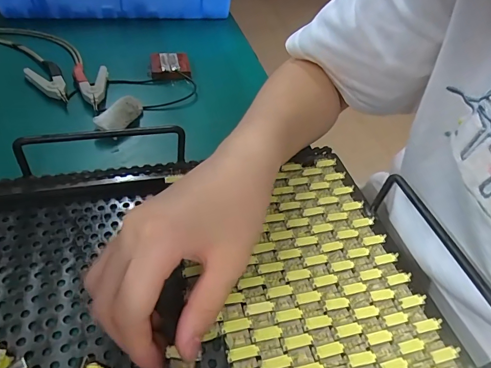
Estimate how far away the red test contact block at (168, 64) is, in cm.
46.9
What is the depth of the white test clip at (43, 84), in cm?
42.0
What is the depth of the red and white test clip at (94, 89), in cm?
41.7
